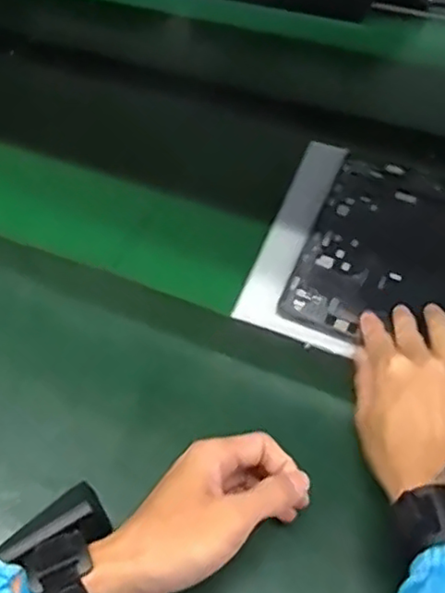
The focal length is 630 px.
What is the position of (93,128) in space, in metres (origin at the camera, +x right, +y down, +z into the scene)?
(-0.179, -0.234, 0.845)

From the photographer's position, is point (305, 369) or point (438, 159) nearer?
point (305, 369)

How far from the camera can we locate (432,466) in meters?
0.423

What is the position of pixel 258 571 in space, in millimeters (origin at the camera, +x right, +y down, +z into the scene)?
(23, 184, 448)

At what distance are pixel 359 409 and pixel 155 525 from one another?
7.51 inches

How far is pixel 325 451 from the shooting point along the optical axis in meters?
0.483

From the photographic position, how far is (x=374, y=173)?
70.0 cm

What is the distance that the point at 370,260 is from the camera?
2.029 ft

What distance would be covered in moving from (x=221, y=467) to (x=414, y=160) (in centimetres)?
46.3

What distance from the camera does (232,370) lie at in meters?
0.529

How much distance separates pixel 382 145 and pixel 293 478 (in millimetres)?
458

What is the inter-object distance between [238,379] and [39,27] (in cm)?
75.8

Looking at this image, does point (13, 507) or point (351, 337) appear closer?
point (13, 507)

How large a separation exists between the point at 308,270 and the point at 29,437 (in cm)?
29.0

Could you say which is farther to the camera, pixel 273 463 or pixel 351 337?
pixel 351 337

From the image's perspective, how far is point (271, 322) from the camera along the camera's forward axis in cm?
56.0

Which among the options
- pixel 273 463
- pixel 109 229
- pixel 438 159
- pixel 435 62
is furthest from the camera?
pixel 435 62

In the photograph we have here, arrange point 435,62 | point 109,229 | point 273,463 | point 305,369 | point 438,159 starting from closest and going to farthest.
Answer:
1. point 273,463
2. point 305,369
3. point 109,229
4. point 438,159
5. point 435,62

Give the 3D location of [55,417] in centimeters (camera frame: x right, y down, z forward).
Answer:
(-13.3, 9.5, 50.0)

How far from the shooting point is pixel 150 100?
84.7 centimetres

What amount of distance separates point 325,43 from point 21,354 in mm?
673

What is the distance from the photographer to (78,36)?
96.1cm

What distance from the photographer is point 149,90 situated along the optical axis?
84.9 cm
